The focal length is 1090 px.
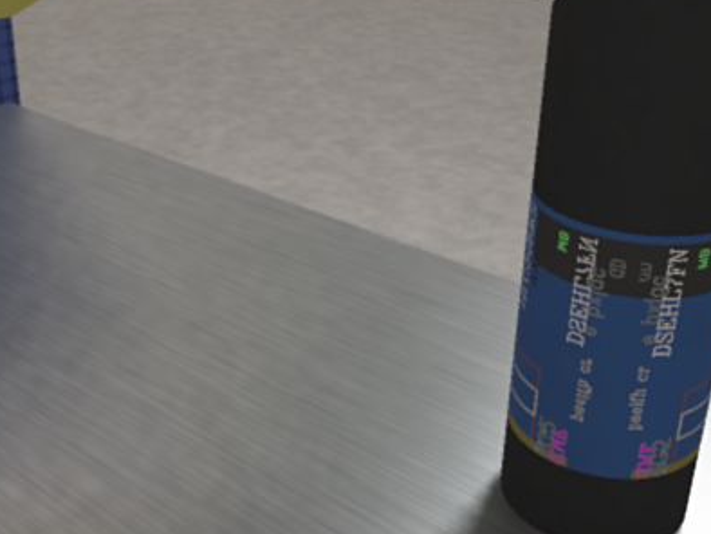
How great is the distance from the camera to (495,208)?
2.861 m

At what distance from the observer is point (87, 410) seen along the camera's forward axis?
1.913 feet

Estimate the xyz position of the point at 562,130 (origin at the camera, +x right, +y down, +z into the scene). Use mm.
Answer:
(81, -54, 437)

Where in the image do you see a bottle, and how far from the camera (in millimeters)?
[639, 201], 426 millimeters

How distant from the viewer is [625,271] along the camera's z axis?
1.440 feet

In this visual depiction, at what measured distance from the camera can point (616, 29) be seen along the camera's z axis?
0.404 m

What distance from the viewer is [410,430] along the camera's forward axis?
0.578 m

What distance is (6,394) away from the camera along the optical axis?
0.594 metres

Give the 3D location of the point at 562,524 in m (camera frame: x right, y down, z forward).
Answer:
(0.093, 0.116, 0.499)

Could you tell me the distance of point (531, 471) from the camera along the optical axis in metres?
0.502

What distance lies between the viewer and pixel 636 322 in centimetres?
44.7
